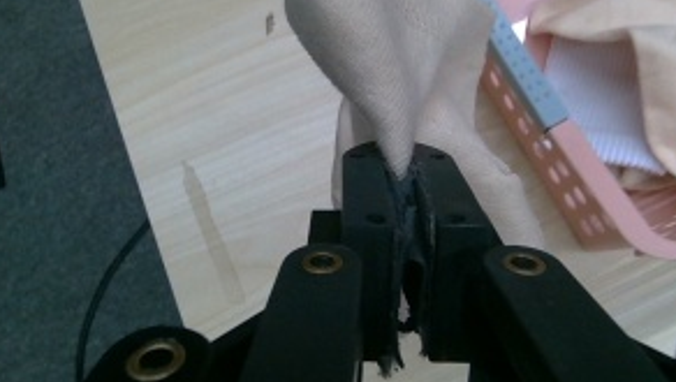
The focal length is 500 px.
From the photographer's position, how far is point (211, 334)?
0.280 m

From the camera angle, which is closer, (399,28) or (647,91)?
(399,28)

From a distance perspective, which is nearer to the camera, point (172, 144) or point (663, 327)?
point (663, 327)

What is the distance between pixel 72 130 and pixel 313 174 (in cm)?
90.8

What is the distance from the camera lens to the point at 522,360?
2.41 inches

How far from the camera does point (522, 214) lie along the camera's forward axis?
0.140 meters

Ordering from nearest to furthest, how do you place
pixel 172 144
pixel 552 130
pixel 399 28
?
pixel 399 28, pixel 552 130, pixel 172 144

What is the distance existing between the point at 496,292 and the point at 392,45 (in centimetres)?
5.7

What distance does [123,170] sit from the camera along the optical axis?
0.995m

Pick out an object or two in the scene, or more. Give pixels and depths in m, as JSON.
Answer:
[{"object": "wooden table", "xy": [195, 56], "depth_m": 0.318}, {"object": "cloth", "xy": [385, 56], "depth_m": 0.100}]

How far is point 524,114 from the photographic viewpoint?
25.2 cm

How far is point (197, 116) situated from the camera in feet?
1.013

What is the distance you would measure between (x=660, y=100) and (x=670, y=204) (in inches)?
2.48

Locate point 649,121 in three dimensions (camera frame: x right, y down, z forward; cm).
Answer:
(15.1, -3.4, 23.7)

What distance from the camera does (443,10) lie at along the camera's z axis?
13.5 cm

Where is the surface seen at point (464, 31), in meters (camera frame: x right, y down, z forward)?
(0.039, -0.049, 0.150)

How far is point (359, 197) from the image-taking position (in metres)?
0.091

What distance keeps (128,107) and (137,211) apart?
0.710 meters
